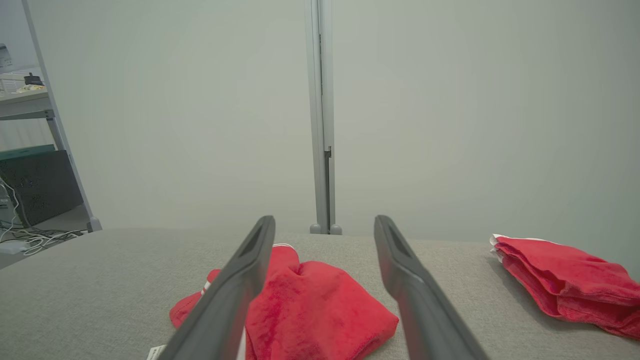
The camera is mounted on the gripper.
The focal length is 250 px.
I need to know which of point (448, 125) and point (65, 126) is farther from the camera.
point (65, 126)

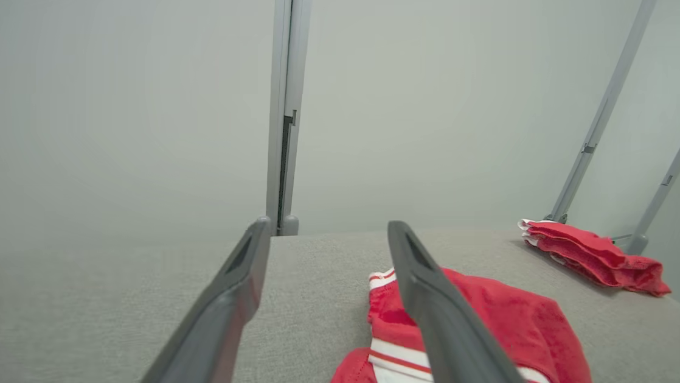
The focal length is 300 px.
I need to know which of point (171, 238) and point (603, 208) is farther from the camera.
point (603, 208)

